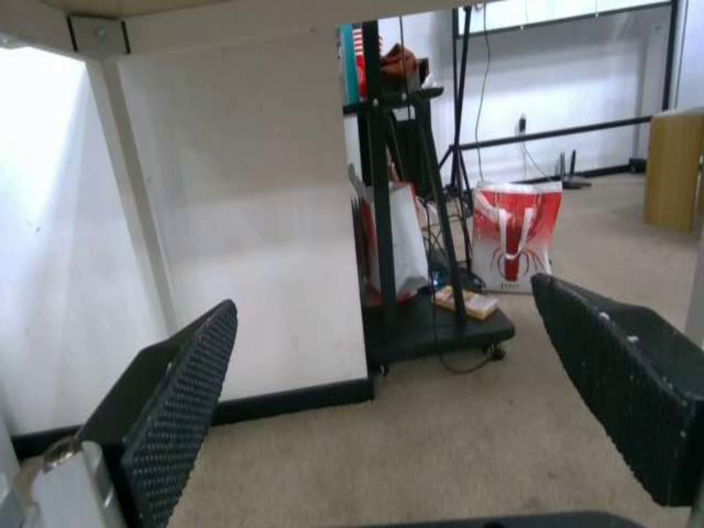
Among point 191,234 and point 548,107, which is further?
point 548,107

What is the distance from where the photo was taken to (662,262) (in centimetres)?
142.8

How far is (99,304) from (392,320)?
750 millimetres

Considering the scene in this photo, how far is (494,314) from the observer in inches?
41.51

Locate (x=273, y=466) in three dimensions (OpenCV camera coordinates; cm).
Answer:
(-18.2, 32.7, 79.2)

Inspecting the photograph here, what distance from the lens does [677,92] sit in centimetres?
258.3

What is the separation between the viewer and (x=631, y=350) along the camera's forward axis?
77 mm

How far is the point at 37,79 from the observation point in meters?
0.73

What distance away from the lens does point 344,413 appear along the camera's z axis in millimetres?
908

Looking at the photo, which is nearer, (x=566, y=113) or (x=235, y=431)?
(x=235, y=431)

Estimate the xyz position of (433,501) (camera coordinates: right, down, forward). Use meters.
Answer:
(0.145, 0.324, 0.668)

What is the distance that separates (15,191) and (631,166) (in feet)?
12.41

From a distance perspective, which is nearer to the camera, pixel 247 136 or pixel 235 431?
pixel 247 136

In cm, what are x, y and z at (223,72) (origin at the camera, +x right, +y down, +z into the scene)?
(-28.1, -31.5, 74.9)

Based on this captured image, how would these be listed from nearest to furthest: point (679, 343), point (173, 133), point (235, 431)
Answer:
point (679, 343)
point (173, 133)
point (235, 431)

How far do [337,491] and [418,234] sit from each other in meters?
0.62

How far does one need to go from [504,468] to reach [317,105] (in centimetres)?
68.2

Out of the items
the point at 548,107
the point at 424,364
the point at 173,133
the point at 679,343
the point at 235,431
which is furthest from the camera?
the point at 548,107

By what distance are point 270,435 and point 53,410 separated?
1.906ft

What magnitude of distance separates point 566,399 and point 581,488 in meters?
0.23

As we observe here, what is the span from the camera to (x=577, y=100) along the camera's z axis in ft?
9.42

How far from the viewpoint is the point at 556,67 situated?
2.81 meters

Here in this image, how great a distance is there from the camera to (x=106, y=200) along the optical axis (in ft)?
2.60
